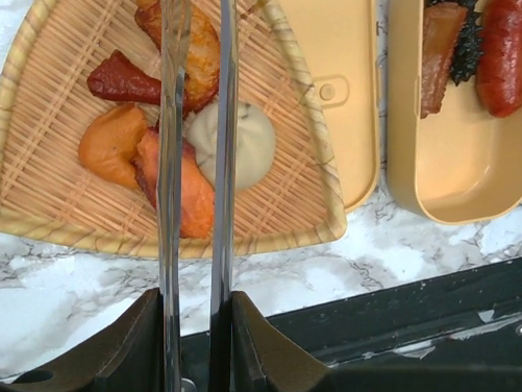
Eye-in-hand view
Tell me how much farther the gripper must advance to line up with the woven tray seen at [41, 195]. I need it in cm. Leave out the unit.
11.3
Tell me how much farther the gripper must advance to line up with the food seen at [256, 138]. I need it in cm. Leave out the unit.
13.4
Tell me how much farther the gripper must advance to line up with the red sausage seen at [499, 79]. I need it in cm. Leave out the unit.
19.7
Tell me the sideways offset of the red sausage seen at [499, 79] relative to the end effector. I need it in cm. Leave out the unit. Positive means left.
-21.2
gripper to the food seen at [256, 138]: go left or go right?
right
